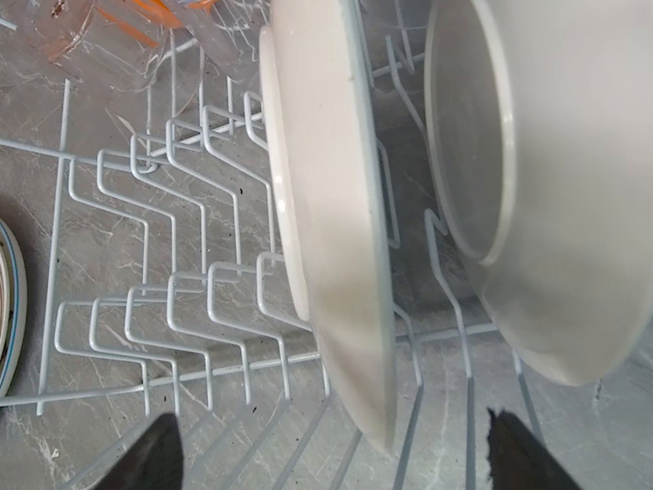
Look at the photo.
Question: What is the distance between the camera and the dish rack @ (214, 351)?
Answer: 30.0cm.

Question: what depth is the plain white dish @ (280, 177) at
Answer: 13.1cm.

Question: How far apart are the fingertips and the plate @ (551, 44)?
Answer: 9.8cm.

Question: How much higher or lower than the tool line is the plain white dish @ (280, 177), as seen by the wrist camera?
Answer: 2.9cm up.

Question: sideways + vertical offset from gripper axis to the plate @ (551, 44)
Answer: 5.4cm to the right; 6.6cm up.

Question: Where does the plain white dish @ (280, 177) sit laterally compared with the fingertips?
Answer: 1.4cm to the left.

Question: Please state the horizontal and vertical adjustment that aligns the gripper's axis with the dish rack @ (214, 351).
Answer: 7.8cm to the left; 14.3cm down.

